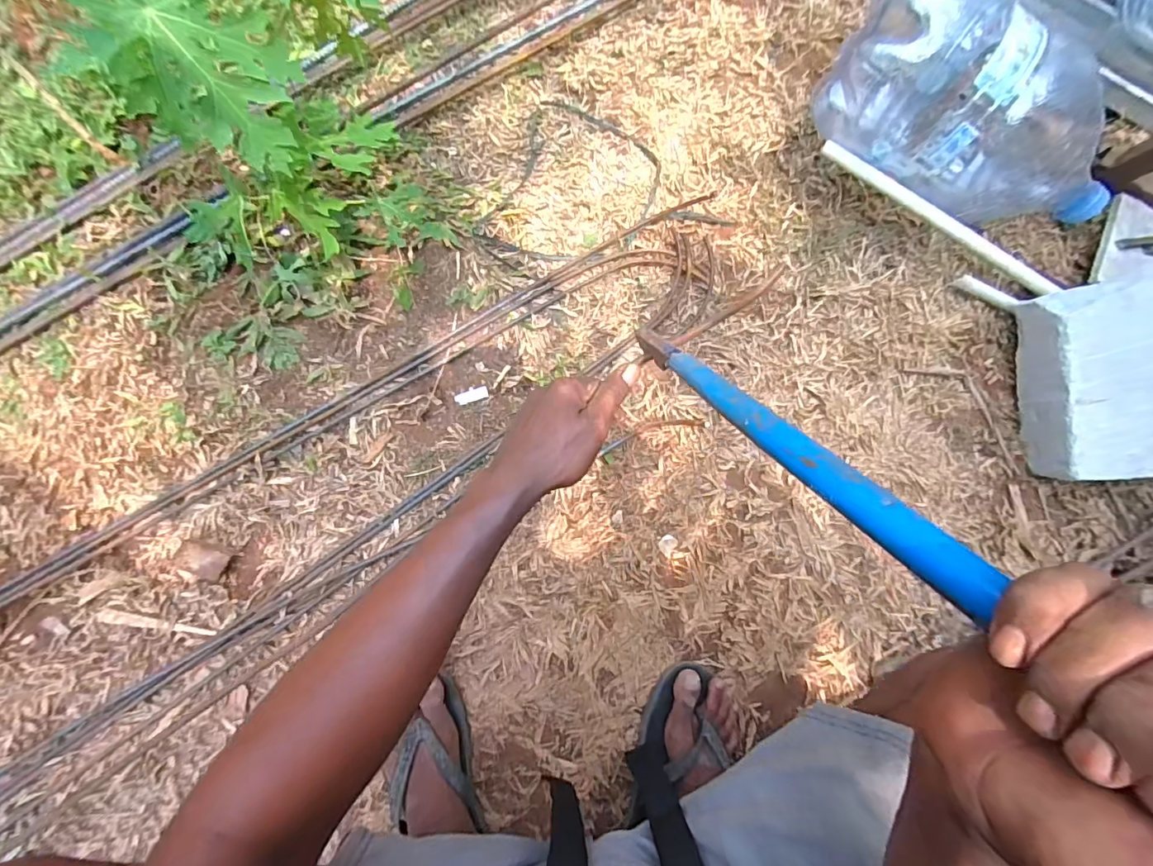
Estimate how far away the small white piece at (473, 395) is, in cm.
73.4
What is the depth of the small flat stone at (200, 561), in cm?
65.4
